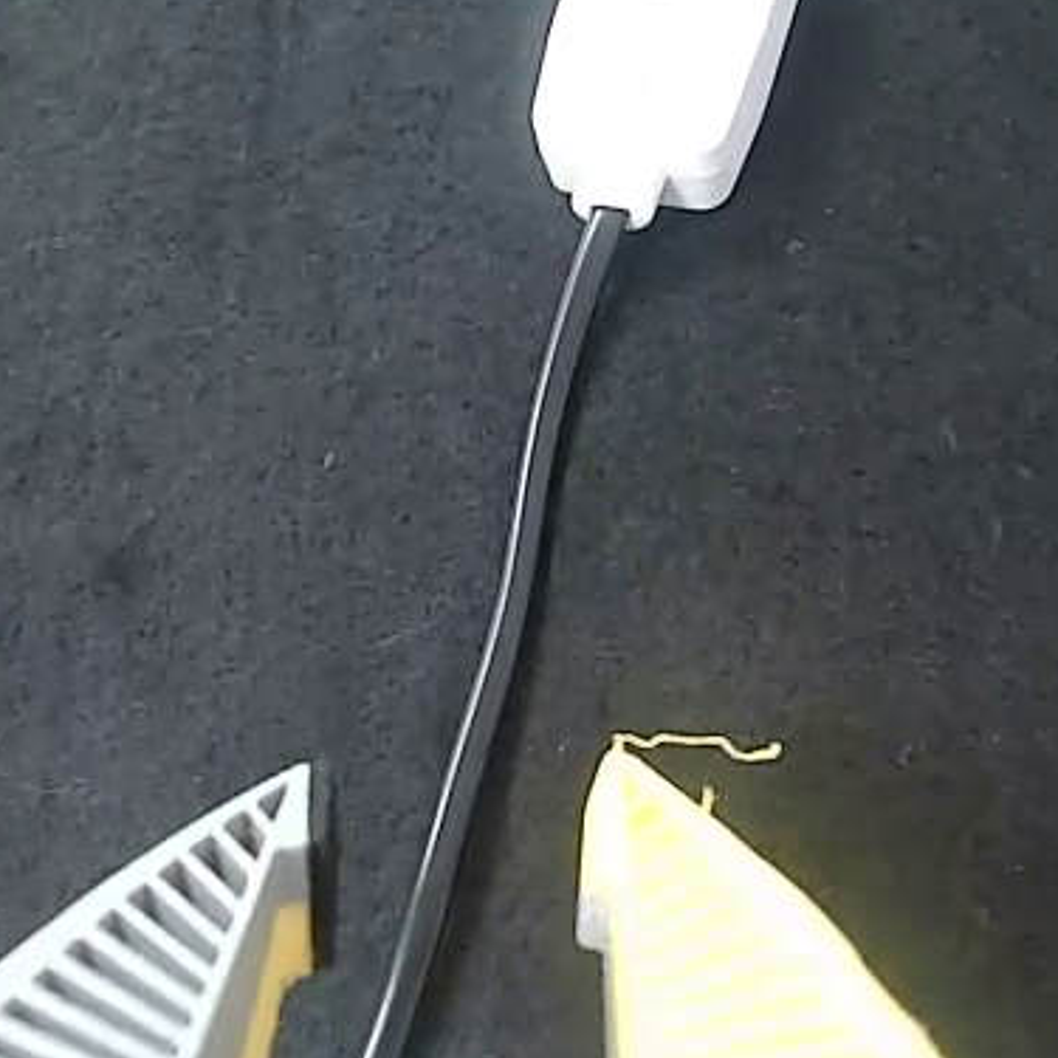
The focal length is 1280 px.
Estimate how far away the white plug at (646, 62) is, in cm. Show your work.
True size ≈ 3.1 cm
Endpoints: (551, 34), (764, 98)
Size in the image = √((764 - 551)² + (98 - 34)²) = 222 px
Depth = focal length · true size / size in the image = 1280 · 3.1 / 222 = 17.9 cm
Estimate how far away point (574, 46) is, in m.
0.179
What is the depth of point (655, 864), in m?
0.115
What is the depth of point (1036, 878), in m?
0.146
